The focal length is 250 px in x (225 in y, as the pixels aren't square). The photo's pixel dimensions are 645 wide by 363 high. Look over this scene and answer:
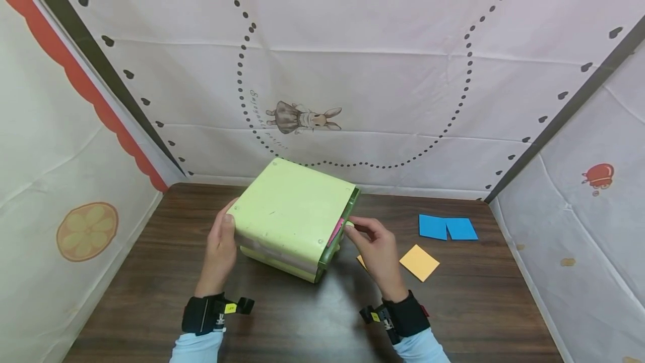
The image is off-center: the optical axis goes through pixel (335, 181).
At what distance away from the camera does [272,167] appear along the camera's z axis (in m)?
0.521

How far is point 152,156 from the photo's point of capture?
25.18 inches

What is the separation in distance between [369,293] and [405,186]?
34.6 centimetres

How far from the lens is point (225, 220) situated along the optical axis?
0.428 meters

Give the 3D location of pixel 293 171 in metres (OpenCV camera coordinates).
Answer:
(-0.088, -0.024, 0.519)

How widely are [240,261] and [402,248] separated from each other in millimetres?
421

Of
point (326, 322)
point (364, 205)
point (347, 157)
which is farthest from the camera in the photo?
point (364, 205)

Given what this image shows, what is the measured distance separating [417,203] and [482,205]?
20.5cm

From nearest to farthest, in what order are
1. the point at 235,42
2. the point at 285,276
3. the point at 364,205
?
the point at 235,42, the point at 285,276, the point at 364,205

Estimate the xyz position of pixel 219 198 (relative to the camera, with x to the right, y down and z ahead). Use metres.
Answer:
(-0.350, 0.055, 0.744)

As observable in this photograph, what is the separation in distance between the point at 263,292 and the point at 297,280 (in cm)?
8.1

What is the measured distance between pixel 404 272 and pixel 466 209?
313 mm

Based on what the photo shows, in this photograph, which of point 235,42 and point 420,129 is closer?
point 235,42

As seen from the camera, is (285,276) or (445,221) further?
(445,221)

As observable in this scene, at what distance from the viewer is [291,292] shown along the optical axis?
22.48 inches

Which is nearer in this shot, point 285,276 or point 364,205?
point 285,276

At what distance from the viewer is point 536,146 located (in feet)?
2.020

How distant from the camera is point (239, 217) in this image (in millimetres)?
436

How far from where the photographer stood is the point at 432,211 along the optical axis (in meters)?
0.743

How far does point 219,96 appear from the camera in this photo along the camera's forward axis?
514mm

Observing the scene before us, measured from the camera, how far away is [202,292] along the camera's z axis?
393 millimetres

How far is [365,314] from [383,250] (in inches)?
5.30

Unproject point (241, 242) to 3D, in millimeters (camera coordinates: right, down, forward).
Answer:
(-199, 144, 522)
